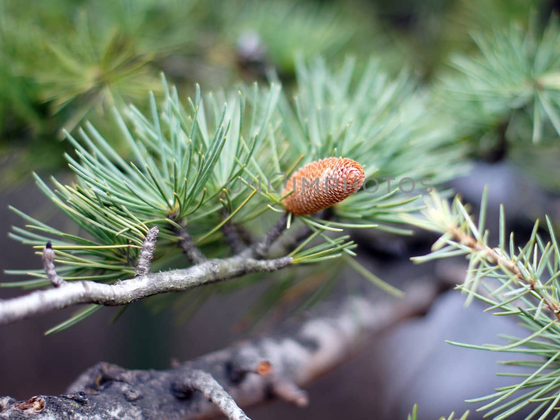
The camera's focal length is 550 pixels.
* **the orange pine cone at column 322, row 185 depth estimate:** 20.2 centimeters.
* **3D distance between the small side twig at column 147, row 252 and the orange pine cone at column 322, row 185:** 6.5 centimeters.
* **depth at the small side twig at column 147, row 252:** 18.9 centimeters.
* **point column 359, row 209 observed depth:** 23.4 centimeters.
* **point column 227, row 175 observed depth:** 22.5 centimeters.
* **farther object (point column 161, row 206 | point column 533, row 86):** Point column 533, row 86.
